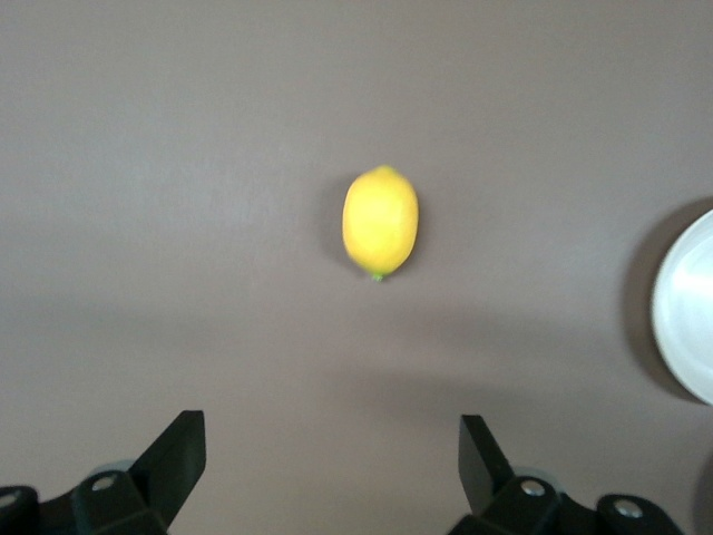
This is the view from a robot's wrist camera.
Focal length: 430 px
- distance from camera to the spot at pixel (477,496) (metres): 0.13
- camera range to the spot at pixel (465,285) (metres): 0.40
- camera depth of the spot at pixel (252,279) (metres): 0.39
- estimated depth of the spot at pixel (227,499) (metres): 0.40
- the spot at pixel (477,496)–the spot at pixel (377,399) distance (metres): 0.28
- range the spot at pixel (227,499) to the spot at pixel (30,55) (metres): 0.44
